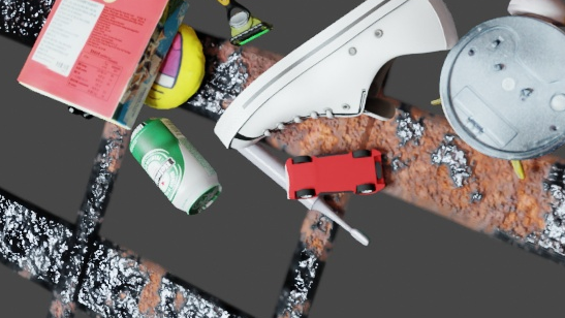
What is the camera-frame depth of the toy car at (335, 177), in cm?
87.6
